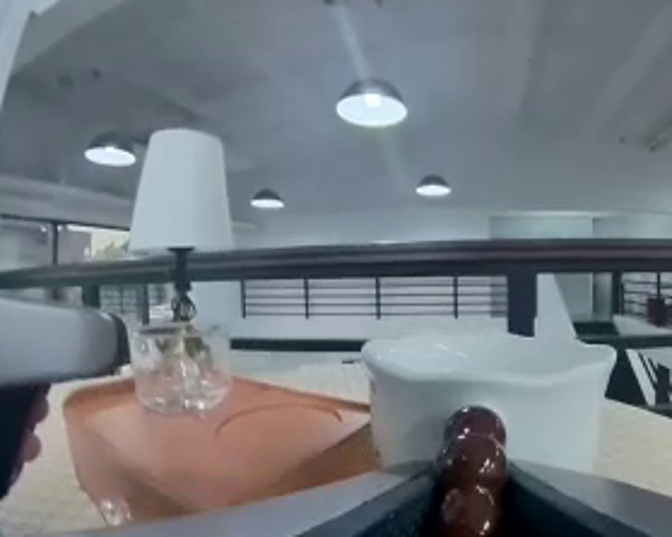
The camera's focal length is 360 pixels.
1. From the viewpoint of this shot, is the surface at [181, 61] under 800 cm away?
Yes.
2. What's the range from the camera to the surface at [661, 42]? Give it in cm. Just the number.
242.7
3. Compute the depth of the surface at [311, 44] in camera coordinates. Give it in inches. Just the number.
150.7
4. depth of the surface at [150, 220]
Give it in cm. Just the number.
53.9
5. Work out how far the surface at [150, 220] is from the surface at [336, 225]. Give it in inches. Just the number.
234.0
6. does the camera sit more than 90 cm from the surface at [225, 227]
No.
